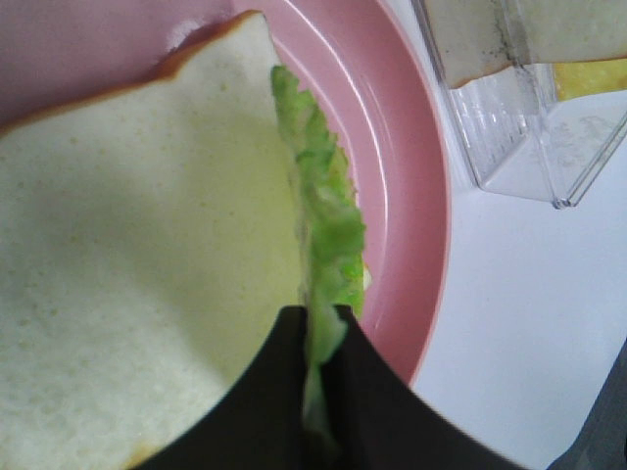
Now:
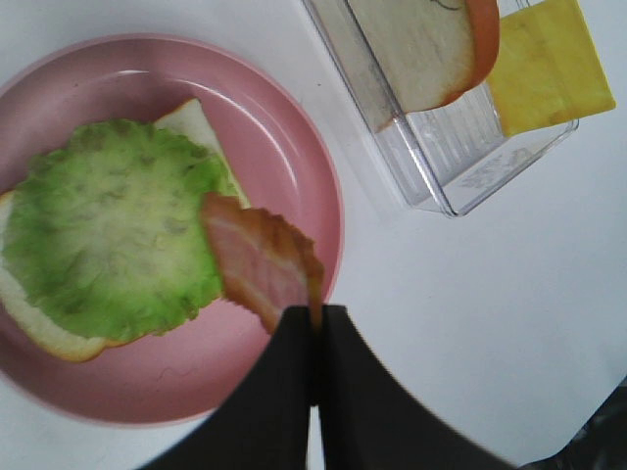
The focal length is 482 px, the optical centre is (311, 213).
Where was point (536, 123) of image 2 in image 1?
[601, 86]
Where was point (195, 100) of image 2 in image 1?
[259, 15]
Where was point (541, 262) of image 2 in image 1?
[571, 245]
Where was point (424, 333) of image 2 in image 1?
[479, 342]
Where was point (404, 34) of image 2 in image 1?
out of view
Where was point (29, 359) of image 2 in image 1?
out of view
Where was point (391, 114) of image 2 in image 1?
[506, 61]
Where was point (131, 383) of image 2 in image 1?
out of view
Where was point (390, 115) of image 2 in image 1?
[503, 63]
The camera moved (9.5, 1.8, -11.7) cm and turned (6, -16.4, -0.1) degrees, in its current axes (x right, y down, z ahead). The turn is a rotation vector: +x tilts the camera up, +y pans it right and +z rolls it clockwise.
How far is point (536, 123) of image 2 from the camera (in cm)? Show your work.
Same point in image 1: (601, 86)
Lens distortion: small
With the camera's turn undone = (601, 86) rotated by (-6, 16.4, 0.1) degrees = (824, 114)
Disparity in x = 824 - 536 = 288 px
Pixels from centre = 824 - 311 = 513 px
Depth = (focal length * move right - pixels from centre * move ahead) / disparity = (482 * 9.5 - 513 * (-11.7)) / 288 = (4579 - (-6002.1)) / 288 = 10581.1 / 288 = 36.7 cm
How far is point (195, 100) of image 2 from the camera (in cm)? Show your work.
Same point in image 1: (259, 15)
Lens distortion: small
With the camera's turn undone = (259, 15) rotated by (-6, 16.4, 0.1) degrees = (398, 70)
Disparity in x = 398 - 195 = 203 px
Pixels from centre = 398 - 311 = 87 px
Depth = (focal length * move right - pixels from centre * move ahead) / disparity = (482 * 9.5 - 87 * (-11.7)) / 203 = (4579 - (-1017.9)) / 203 = 5596.9 / 203 = 27.6 cm
